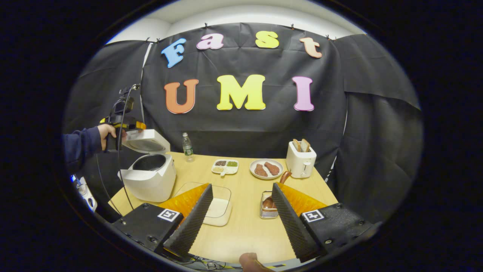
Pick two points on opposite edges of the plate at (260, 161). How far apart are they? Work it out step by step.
Physical size ~ 20.5 cm
Edges: (249, 169), (283, 169)
Size in the image = 283 - 249 = 34 px
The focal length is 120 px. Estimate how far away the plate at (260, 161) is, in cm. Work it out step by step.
Distance from the camera = focal length * physical size / size in the image = 120 * 20.5 / 34 = 72.4 cm
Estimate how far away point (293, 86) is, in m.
0.799
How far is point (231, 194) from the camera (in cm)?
50.9
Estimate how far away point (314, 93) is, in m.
0.787
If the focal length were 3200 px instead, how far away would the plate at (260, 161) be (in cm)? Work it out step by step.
Distance from the camera = focal length * physical size / size in the image = 3200 * 20.5 / 34 = 1929.4 cm
